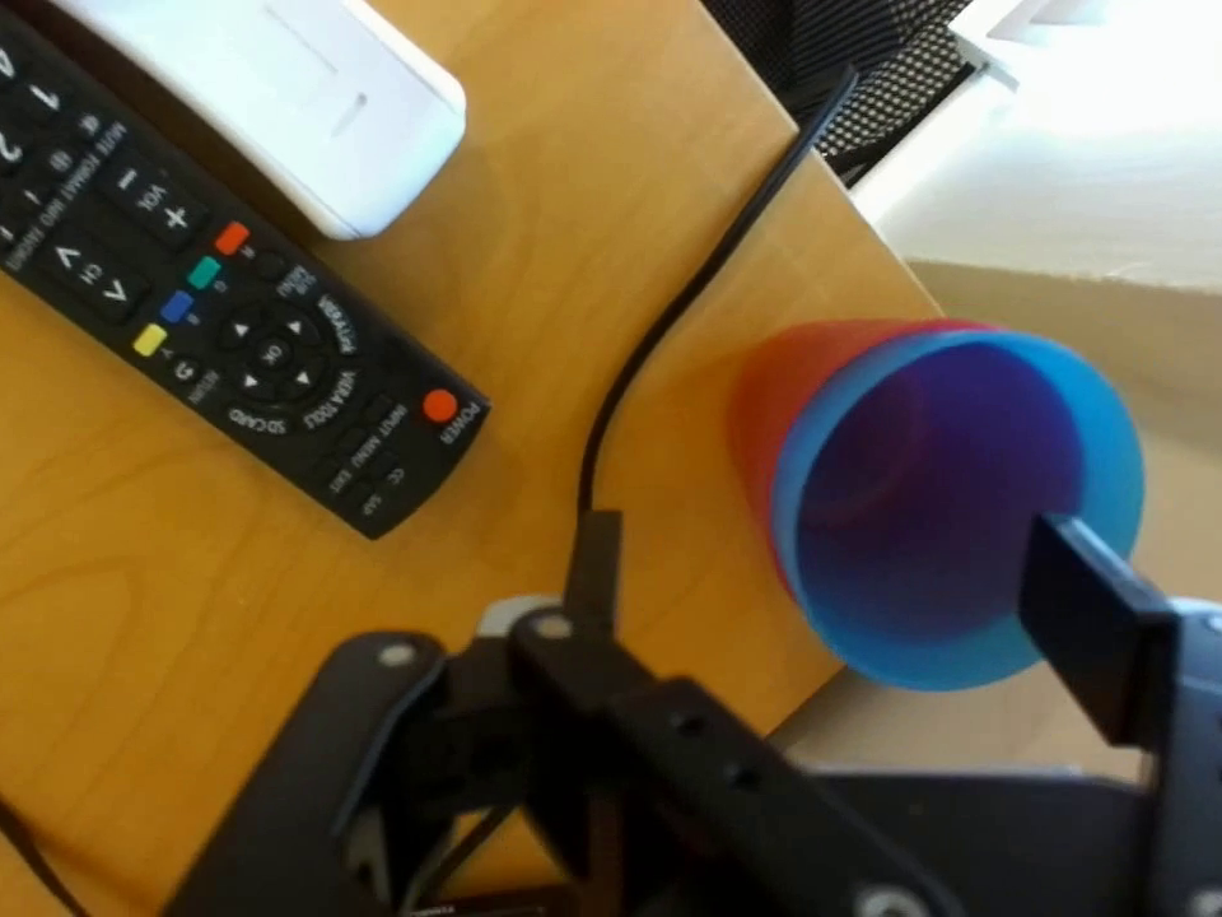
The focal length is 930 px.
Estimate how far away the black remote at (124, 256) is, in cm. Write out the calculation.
Real size ≈ 4.8 cm
Endpoints: (76, 322), (193, 163)
Size in the image = √((193 − 76)² + (322 − 163)²) = 197 px
Distance from the camera = focal length × real size ÷ size in the image = 930 × 4.8 ÷ 197 = 22.7 cm
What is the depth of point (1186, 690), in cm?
9.9
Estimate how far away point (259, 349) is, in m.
0.230
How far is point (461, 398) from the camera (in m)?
0.242
